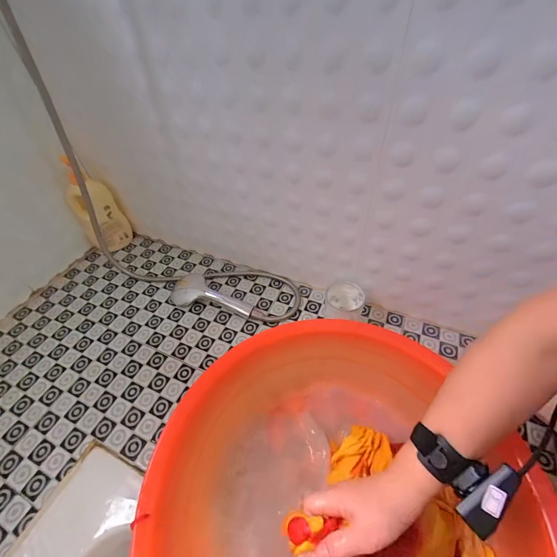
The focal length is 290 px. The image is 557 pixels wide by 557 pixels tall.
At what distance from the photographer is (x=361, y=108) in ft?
1.265

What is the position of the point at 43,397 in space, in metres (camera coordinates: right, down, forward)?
(-0.462, 0.235, 0.564)

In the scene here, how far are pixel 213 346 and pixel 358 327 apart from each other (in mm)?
319

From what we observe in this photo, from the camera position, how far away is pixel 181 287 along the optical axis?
0.715m

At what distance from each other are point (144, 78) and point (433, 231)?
573 millimetres

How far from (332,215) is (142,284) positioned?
518mm

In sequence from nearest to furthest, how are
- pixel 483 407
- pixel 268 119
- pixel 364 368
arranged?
pixel 483 407
pixel 268 119
pixel 364 368

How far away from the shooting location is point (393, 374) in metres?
0.488

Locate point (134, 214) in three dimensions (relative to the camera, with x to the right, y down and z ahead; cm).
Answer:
(-39.2, -17.6, 78.3)

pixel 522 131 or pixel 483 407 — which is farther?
pixel 522 131

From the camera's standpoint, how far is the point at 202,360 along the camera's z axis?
0.601 meters

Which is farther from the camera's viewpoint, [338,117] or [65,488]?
[65,488]

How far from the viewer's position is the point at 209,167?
587 millimetres

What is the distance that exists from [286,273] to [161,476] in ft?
1.514

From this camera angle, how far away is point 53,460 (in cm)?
49.0

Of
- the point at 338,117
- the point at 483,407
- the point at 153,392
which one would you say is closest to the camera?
the point at 483,407

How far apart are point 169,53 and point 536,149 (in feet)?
1.757

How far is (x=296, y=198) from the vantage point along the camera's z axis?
542mm

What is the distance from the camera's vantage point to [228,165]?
0.560 meters

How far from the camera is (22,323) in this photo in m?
0.683

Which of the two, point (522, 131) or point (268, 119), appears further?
point (268, 119)

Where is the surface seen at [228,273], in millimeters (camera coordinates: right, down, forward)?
(-129, -12, 743)

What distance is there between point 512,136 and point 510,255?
7.38 inches
